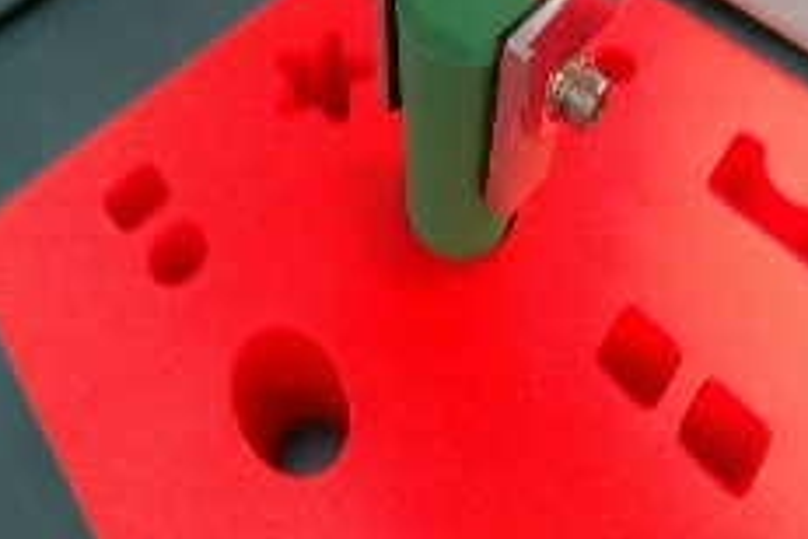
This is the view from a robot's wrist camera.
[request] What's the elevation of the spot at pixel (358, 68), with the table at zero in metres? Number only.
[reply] 0.050
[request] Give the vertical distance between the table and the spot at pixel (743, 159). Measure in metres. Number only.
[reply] 0.044
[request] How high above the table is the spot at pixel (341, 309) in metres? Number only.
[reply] 0.050
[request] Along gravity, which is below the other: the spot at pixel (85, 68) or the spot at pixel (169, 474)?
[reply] spot at pixel (85, 68)
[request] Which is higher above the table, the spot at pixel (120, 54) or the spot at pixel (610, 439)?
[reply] spot at pixel (610, 439)
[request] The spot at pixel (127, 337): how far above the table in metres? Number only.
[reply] 0.049
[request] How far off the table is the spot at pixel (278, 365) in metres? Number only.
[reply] 0.037
